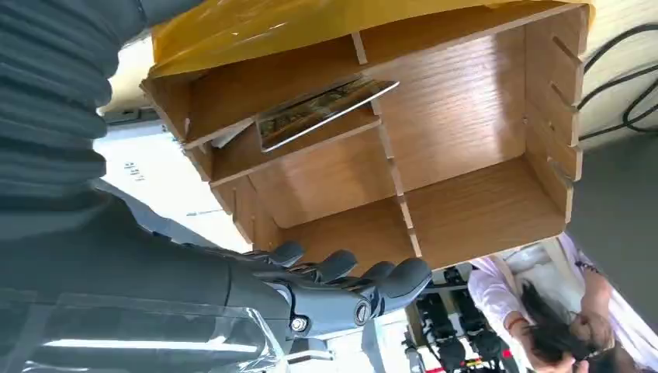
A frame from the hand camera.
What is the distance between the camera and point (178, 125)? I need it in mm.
179 mm
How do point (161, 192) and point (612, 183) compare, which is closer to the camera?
Point (161, 192)
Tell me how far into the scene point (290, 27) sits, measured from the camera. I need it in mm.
149 mm
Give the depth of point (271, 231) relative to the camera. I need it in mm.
260 mm
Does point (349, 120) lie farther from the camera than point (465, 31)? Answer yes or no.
Yes
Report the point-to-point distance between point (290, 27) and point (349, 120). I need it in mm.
53 mm
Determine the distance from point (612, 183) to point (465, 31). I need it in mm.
312 mm
